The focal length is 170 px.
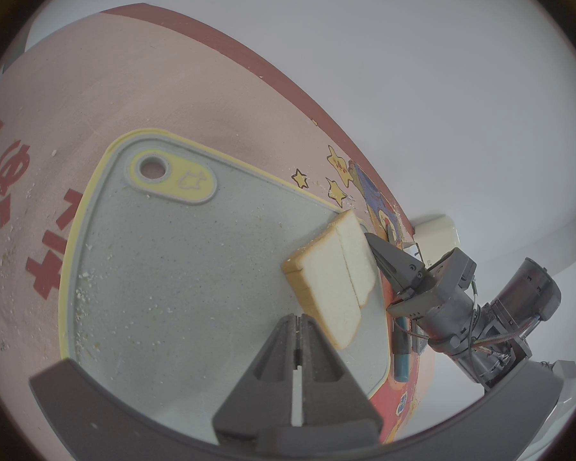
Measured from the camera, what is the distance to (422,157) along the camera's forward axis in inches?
12.58

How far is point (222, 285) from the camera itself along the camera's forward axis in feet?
0.23

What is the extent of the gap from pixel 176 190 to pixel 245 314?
0.220ft

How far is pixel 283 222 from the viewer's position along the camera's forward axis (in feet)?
0.36

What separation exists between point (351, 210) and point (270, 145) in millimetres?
96

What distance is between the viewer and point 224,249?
0.08 m

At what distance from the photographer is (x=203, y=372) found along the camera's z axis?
0.05 metres

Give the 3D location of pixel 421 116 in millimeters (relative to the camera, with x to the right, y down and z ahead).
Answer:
(272, -239, 240)

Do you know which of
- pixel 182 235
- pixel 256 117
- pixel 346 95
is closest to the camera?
pixel 182 235

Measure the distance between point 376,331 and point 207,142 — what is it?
0.721 feet

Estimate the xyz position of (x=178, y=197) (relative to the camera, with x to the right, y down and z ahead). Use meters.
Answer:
(-0.052, -0.016, 0.070)

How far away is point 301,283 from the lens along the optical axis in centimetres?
9.3

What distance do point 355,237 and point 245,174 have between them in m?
0.11

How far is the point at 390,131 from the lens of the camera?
291 millimetres

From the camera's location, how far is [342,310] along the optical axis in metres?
0.10

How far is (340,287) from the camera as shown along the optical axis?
0.357 feet

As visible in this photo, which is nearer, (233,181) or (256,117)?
(233,181)

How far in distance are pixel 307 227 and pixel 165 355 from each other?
11.2 centimetres

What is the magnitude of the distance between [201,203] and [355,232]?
131 millimetres

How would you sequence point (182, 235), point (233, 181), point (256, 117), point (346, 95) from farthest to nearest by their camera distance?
point (346, 95) > point (256, 117) > point (233, 181) > point (182, 235)

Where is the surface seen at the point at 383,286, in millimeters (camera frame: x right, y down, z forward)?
(123, 73, 189)

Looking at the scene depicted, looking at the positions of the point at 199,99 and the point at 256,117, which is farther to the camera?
the point at 256,117
